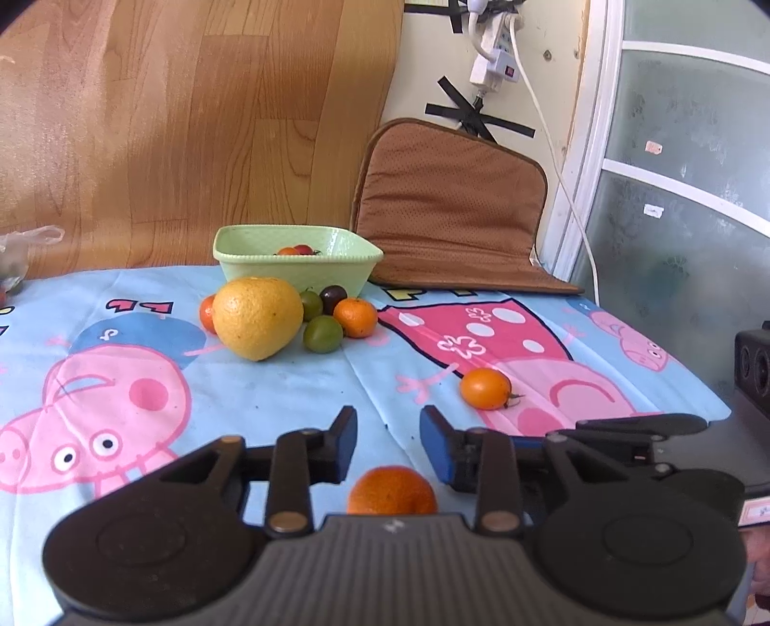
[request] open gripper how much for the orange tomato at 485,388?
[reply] 3.7 cm
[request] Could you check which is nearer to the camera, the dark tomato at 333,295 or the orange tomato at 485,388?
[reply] the orange tomato
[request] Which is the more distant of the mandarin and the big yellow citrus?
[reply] the mandarin
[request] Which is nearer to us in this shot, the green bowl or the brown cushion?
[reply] the green bowl
